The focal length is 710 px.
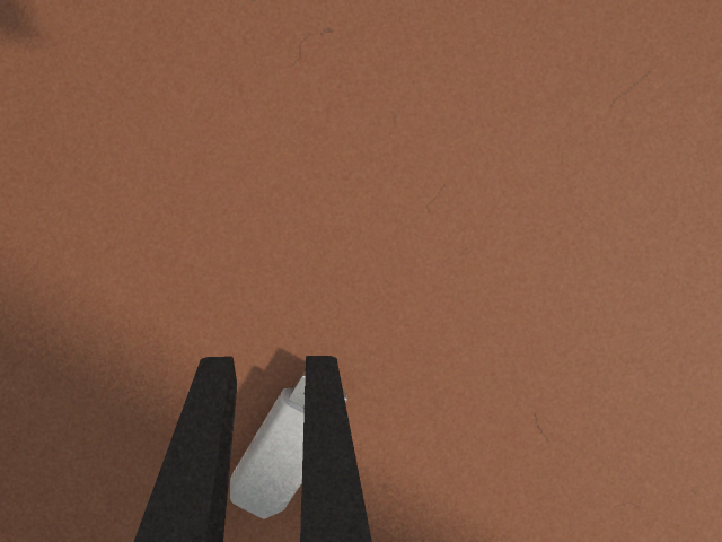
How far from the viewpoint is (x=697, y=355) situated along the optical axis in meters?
0.191

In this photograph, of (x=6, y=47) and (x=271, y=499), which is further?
(x=271, y=499)

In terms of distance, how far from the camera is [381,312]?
0.634 feet

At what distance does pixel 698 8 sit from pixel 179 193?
13.1cm

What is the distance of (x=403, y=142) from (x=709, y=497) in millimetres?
135

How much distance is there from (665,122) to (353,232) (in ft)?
0.260

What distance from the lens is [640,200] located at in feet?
0.582

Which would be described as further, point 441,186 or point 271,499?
point 271,499

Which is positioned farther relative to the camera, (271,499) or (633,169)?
(271,499)

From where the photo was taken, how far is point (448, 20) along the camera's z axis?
6.52 inches

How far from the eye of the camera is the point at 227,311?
0.644ft

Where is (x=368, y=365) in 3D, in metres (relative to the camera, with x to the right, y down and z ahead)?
(0.002, 0.026, 0.199)

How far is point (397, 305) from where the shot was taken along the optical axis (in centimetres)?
19.2

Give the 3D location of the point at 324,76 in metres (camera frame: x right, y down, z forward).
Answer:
(-0.009, -0.047, 0.172)

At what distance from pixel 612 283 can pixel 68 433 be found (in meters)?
0.164

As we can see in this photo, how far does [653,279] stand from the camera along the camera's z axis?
0.605 ft

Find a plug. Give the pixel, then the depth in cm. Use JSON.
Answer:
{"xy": [273, 457], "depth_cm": 20.1}

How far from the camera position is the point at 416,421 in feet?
0.671
